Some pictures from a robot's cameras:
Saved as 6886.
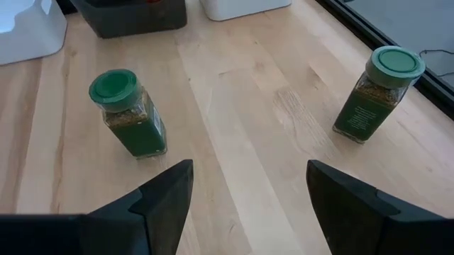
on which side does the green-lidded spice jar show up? right
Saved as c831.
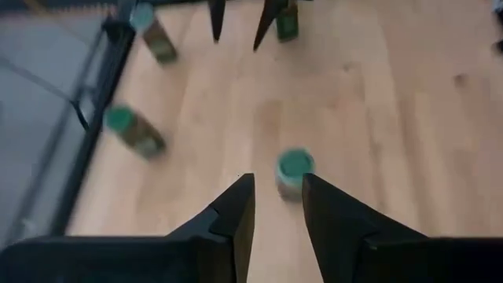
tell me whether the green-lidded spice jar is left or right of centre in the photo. left
